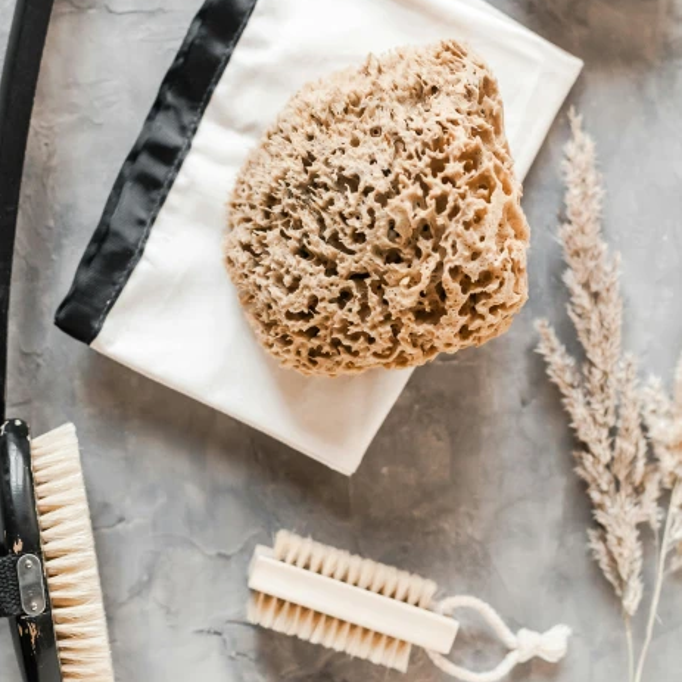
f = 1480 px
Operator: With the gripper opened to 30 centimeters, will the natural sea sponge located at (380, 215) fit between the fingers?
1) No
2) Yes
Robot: 2) Yes
